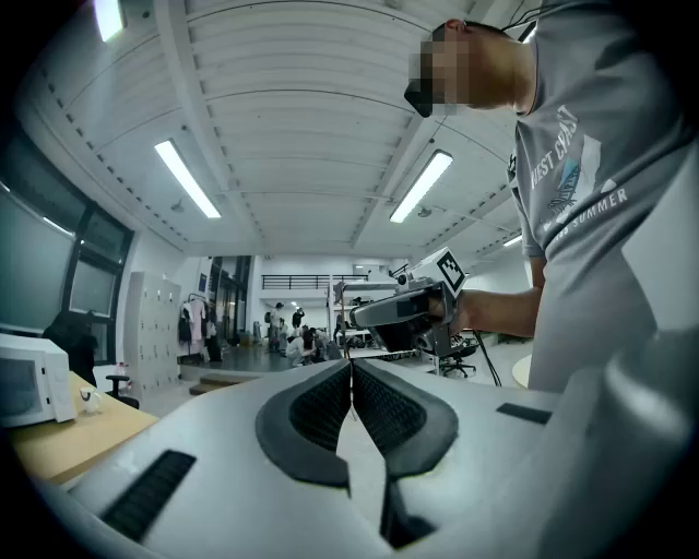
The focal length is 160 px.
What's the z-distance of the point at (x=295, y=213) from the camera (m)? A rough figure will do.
Its depth is about 2.34 m.
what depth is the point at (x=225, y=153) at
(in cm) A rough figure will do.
117 cm.
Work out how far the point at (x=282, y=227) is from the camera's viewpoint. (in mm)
Its depth is about 2655 mm.
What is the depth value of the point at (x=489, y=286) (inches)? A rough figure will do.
That's 152 in.
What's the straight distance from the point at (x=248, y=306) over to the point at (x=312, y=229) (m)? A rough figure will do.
Best guess: 2.48 m.
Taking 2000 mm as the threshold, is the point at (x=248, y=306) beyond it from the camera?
yes
